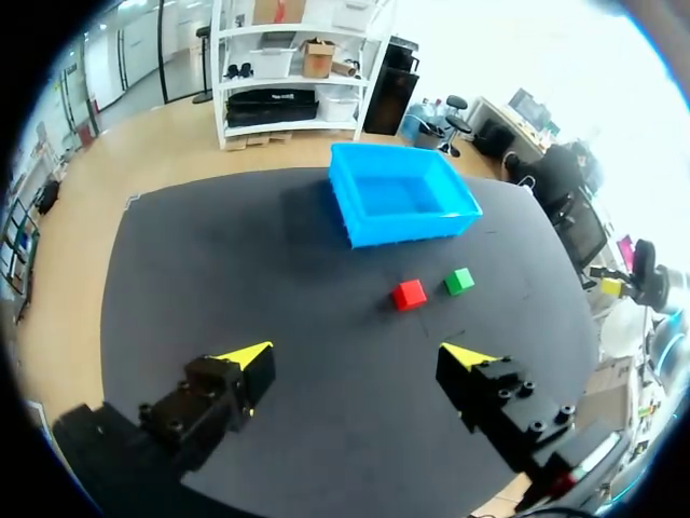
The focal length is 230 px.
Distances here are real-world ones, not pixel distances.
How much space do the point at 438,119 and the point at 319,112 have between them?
116.2 centimetres

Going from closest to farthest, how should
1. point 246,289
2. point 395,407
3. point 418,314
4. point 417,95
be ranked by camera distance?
point 395,407 → point 246,289 → point 418,314 → point 417,95

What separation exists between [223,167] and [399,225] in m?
1.535

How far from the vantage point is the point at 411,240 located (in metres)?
0.357

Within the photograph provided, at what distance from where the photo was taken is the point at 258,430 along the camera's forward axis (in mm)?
182

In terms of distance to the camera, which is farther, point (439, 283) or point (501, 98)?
point (501, 98)

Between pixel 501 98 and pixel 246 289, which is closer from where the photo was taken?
pixel 246 289

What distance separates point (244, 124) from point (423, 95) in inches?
65.02

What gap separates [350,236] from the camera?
1.049ft

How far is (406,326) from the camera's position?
0.286 metres

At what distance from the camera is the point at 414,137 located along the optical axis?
1.868 meters

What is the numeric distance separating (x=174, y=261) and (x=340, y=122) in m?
1.756

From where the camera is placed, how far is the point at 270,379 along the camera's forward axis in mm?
96

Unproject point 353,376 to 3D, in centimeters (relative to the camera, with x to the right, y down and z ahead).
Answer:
(-0.3, 13.0, 24.1)

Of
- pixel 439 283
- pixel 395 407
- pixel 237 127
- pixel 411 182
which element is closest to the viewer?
pixel 395 407

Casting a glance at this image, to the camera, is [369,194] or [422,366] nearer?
[422,366]

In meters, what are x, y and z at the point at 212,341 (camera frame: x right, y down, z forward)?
(-0.170, 0.093, 0.221)

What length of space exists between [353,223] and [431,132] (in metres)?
1.953

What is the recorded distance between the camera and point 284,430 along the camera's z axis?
0.190 meters

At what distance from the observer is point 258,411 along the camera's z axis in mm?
197

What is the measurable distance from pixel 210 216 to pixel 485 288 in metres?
0.473

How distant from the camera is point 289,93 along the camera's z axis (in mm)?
1367

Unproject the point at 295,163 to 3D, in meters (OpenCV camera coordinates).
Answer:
(-0.414, -0.700, 1.438)
